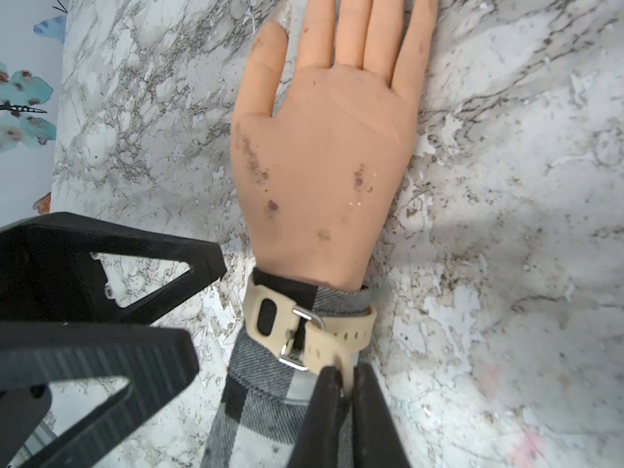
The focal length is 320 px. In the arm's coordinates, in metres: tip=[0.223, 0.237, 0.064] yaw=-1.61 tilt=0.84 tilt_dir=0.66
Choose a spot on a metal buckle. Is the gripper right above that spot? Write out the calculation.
Metal buckle: pixel (299, 310)
Spot straight below the gripper: (415, 343)
Error right in the picture: about -0.025 m
Error up in the picture: about 0.017 m
Picture right, in the arm's axes = (cos(yaw), sin(yaw)) = (cos(-1.61), sin(-1.61)) = (-0.039, -0.999)
Picture up, in the arm's axes = (-sin(yaw), cos(yaw)) = (0.999, -0.039)
Move = error right * picture right + error up * picture up = -0.025 * (-0.039, -0.999) + 0.017 * (0.999, -0.039) = (0.018, 0.024) m
Goal = tip + move = (0.223, 0.237) + (0.018, 0.024) = (0.241, 0.261) m
Length of the move = sqrt(0.018^2 + 0.024^2) = 0.030 m
Lined up (within 0.02 m)? 0.030 >= 0.02, so no
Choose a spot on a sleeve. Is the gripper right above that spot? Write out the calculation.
Sleeve: pixel (258, 420)
Spot straight below the gripper: (415, 343)
Error right in the picture: about -0.042 m
Error up in the picture: about -0.022 m
Picture right, in the arm's axes = (cos(yaw), sin(yaw)) = (cos(-1.61), sin(-1.61)) = (-0.039, -0.999)
Picture up, in the arm's axes = (-sin(yaw), cos(yaw)) = (0.999, -0.039)
Move = error right * picture right + error up * picture up = -0.042 * (-0.039, -0.999) + (-0.022) * (0.999, -0.039) = (-0.020, 0.043) m
Goal = tip + move = (0.223, 0.237) + (-0.020, 0.043) = (0.203, 0.280) m
Length of the move = sqrt((-0.020)^2 + 0.043^2) = 0.047 m
Lined up (within 0.02 m)? 0.047 >= 0.02, so no
